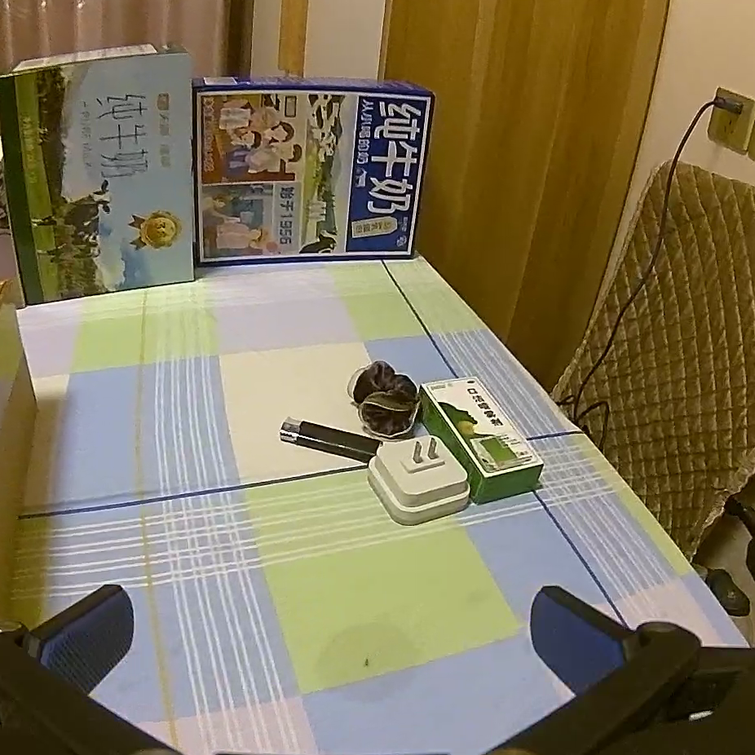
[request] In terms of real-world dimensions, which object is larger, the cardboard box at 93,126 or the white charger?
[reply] The cardboard box
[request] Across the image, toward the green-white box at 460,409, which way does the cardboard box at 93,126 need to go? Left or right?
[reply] Right
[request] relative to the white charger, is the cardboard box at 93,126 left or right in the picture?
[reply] Left
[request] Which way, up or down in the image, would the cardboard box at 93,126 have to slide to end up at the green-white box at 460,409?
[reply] Down
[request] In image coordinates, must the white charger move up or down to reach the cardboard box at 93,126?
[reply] Up
